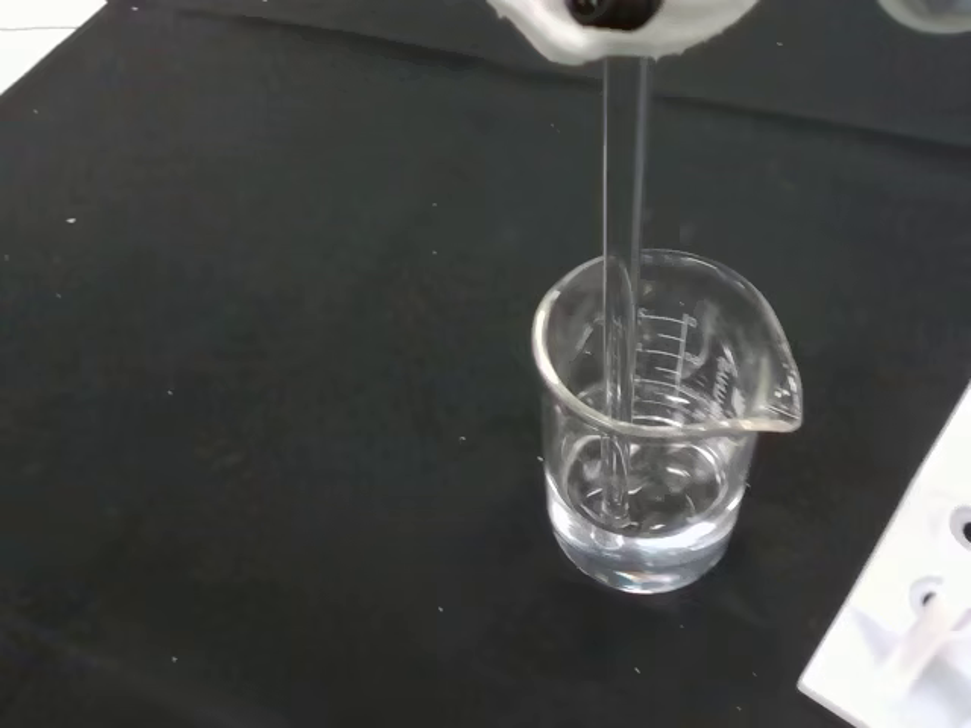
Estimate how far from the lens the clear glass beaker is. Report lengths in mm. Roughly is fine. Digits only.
267
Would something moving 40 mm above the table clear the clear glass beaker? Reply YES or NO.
NO.
